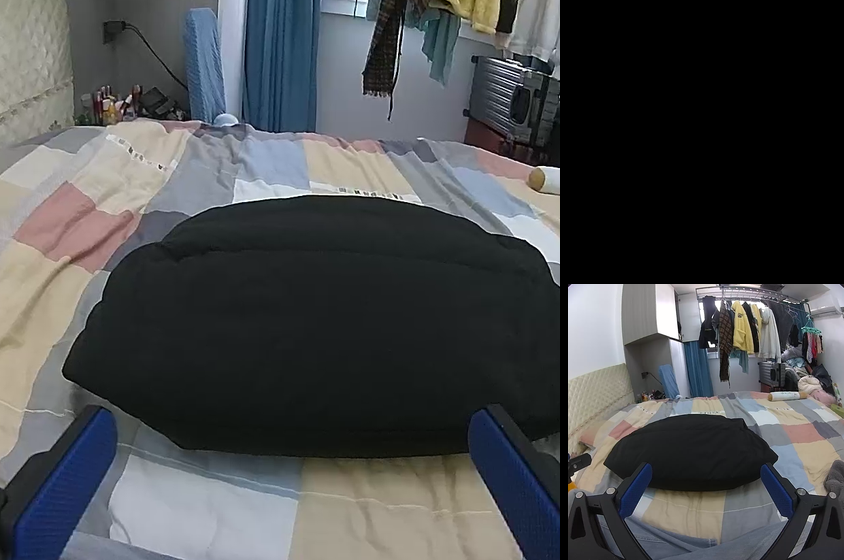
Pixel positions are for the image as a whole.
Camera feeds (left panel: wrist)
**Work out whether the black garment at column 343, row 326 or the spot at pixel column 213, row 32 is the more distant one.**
The spot at pixel column 213, row 32.

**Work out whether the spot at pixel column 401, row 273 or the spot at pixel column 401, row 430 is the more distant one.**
The spot at pixel column 401, row 273.

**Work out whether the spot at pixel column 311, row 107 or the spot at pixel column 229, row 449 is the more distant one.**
The spot at pixel column 311, row 107.

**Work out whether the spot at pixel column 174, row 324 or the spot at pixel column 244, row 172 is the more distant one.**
The spot at pixel column 244, row 172.

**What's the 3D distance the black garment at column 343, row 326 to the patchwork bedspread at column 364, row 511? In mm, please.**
~170 mm.

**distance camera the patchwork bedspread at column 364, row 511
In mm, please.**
~326 mm.

